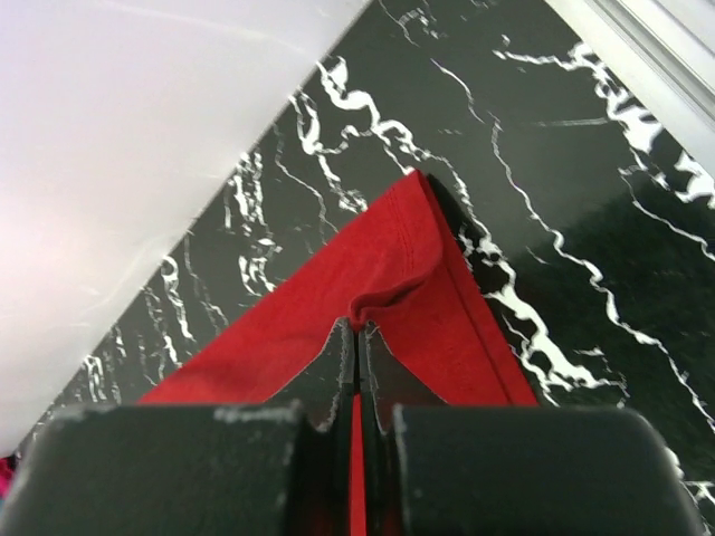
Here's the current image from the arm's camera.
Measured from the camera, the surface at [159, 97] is 28.9 centimetres away.
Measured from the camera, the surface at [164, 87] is 28.4 centimetres away.
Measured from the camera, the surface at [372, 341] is 12.0 centimetres away.
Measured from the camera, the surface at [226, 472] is 3.1 centimetres away.
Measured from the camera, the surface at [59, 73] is 24.8 centimetres away.
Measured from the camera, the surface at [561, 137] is 21.5 centimetres away.
